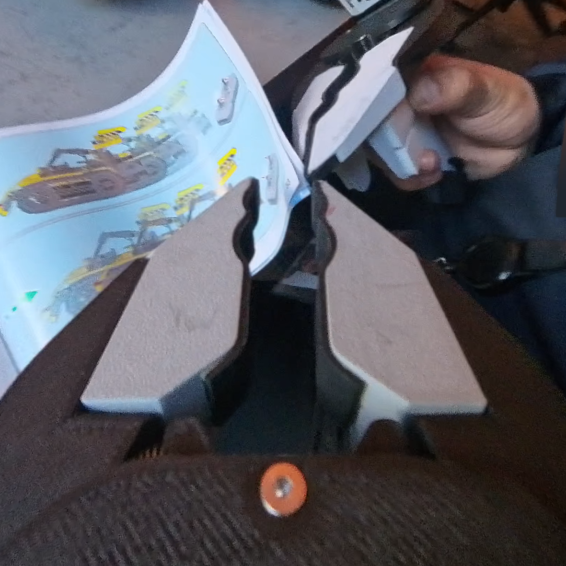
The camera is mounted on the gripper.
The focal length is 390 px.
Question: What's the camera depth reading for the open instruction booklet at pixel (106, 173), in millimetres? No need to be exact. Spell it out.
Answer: two hundred millimetres

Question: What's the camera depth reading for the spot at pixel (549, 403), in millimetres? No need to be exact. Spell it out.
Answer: sixty-eight millimetres

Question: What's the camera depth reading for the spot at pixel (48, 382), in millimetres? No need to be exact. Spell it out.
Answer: seventy-one millimetres

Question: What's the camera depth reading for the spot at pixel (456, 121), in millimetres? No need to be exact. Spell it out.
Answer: two hundred two millimetres

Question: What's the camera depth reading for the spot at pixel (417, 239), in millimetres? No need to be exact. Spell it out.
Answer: two hundred forty millimetres

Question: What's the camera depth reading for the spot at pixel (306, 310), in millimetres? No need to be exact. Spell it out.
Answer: two hundred ninety-nine millimetres

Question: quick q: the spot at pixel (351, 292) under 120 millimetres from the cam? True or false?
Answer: true

